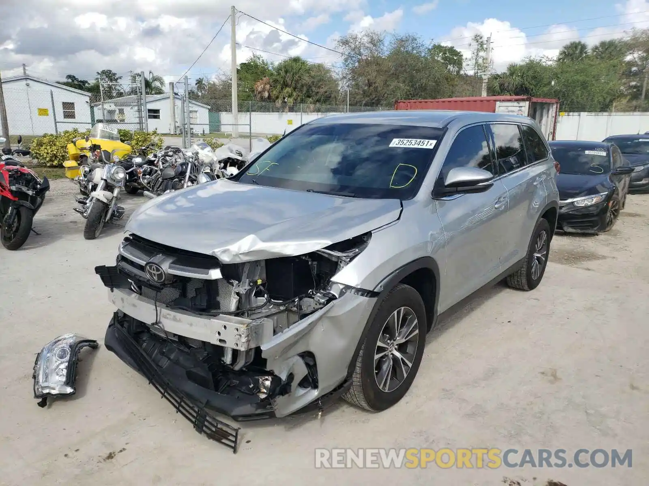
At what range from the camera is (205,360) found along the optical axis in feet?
9.48

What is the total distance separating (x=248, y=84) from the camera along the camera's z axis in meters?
50.6

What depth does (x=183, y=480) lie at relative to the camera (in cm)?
267

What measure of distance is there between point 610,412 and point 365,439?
5.56 ft

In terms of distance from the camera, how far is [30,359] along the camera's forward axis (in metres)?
3.88

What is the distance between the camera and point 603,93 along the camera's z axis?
123 ft

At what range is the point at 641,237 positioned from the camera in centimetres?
870

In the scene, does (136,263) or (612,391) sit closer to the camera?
(136,263)

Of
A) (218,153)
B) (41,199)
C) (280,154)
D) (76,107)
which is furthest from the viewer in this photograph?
(76,107)

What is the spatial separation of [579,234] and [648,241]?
41.3 inches

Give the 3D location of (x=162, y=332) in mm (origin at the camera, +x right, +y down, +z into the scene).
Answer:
(-982, 540, 3064)

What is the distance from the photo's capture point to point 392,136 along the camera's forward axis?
3.97m

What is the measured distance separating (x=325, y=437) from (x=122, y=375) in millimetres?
1618

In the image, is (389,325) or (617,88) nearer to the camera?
(389,325)

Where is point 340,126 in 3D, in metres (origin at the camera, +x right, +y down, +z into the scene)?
(0.14, -1.00, 4.35)

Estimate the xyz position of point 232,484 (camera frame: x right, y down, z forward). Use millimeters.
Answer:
(-483, 1265, 2652)

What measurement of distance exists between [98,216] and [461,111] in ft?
17.0

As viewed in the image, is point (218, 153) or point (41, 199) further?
point (218, 153)

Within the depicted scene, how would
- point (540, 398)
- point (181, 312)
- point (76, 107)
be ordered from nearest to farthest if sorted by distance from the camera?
point (181, 312) → point (540, 398) → point (76, 107)

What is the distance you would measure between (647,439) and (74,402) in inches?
143

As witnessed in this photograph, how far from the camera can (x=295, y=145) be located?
4.44 metres

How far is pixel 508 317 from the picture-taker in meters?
4.94

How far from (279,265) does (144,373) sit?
1.10 metres
